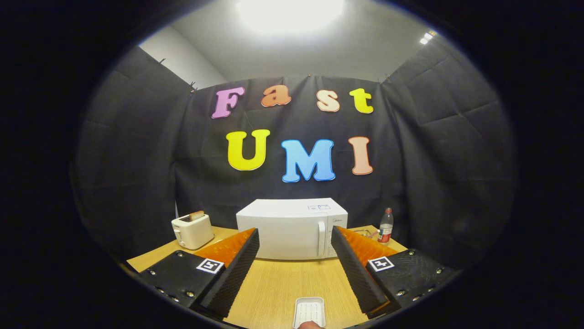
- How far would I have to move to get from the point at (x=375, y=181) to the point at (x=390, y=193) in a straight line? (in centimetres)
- Roughly 14.7 cm in a straight line.
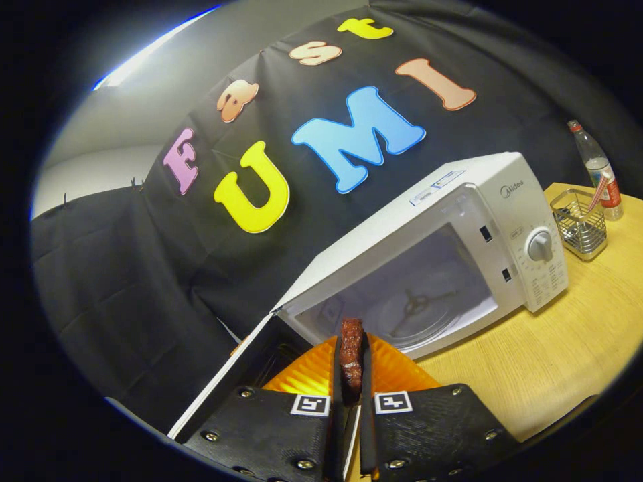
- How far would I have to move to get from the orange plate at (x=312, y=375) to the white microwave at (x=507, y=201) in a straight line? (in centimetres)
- Roughly 23.0 cm in a straight line.
